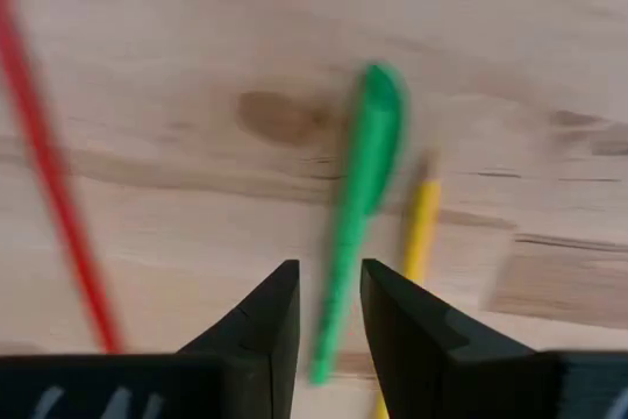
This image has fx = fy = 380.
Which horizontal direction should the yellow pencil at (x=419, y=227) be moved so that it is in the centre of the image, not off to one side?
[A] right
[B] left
B
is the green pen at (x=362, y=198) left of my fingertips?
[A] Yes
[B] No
B
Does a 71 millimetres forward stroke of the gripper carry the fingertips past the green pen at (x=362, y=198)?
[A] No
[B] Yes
B
